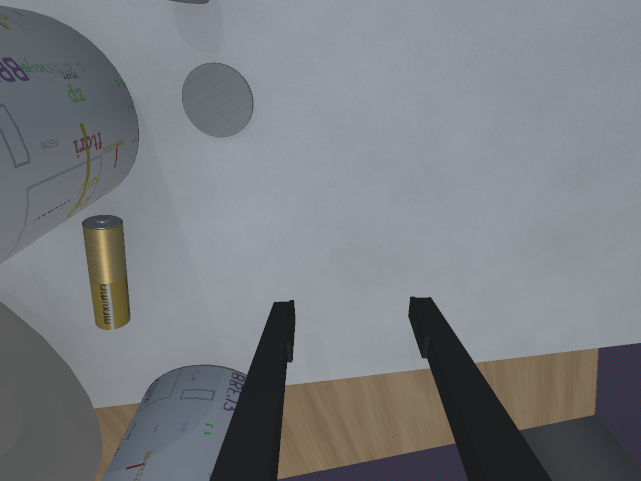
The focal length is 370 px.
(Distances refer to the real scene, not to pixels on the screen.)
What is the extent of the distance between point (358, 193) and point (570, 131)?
3.37 inches

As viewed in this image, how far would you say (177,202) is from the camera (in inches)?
6.00

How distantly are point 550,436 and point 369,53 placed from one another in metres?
0.496

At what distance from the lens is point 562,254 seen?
0.547 ft

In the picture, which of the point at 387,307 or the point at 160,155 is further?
the point at 387,307

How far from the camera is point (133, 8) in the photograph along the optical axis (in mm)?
122

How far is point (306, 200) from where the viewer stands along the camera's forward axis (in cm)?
15.3

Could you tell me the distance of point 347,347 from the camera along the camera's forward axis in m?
0.189

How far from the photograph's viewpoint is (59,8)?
0.122 metres

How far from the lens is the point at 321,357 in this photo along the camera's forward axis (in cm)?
19.1

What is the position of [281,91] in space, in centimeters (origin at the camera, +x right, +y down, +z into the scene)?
(-1.4, -5.5, 13.4)

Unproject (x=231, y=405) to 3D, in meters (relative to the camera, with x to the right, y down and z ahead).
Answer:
(-0.041, 0.077, 0.170)

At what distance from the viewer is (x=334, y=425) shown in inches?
8.48

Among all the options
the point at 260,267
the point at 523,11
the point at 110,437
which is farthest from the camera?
the point at 110,437

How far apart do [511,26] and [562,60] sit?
0.023 m

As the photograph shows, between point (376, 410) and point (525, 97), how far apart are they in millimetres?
174

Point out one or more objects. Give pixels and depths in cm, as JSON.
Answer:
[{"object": "battery", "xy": [107, 271], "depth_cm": 15.0}, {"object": "coin", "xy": [217, 99], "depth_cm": 13.3}]

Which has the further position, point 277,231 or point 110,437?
point 110,437
